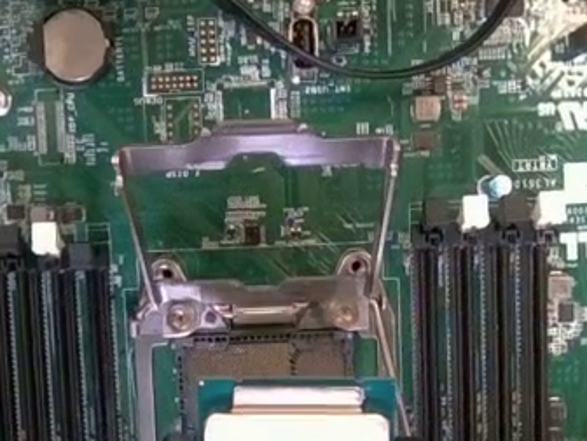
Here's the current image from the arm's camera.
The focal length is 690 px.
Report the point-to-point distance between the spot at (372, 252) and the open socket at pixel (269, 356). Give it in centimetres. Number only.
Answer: 4.2
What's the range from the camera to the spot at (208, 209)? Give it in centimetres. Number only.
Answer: 20.2
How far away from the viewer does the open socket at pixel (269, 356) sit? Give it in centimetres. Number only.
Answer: 19.7
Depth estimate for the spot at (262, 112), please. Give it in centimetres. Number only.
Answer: 20.2
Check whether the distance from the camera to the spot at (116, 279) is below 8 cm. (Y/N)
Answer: N
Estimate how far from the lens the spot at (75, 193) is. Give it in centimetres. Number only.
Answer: 20.0
